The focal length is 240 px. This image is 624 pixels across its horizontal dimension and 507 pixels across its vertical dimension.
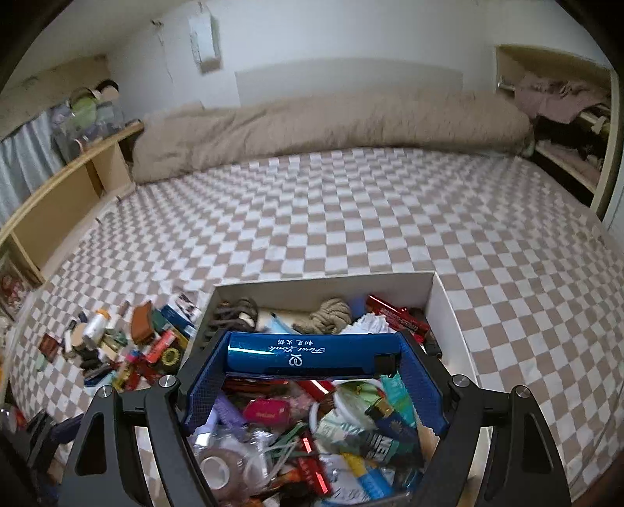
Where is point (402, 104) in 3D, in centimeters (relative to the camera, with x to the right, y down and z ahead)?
(34.3, -63.9, 73.1)

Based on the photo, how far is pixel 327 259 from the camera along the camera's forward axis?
44.4cm

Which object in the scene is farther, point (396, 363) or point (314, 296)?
point (314, 296)

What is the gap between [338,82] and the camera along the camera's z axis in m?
0.879

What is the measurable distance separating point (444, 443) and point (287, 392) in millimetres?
178

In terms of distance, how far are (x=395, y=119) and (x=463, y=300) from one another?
0.723m

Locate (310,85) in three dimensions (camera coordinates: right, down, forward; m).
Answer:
(-0.020, -0.865, 0.899)

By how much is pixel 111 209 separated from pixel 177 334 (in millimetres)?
870

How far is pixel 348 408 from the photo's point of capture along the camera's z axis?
6.72 inches

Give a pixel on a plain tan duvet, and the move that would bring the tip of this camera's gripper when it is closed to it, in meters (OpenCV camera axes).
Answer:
[332,125], offset (0.065, -0.573, 0.659)

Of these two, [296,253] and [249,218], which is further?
[249,218]

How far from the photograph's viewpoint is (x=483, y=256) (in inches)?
15.34

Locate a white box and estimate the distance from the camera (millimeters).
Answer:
(449, 312), 213 millimeters

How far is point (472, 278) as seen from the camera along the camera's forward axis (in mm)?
360

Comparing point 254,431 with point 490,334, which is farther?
point 490,334

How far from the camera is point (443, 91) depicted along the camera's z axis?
2.514ft

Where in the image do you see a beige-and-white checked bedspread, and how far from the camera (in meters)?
(351, 218), 0.526 meters

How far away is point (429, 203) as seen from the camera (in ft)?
1.755

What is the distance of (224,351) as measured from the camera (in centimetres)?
10.0

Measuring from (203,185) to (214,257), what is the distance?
1.557ft
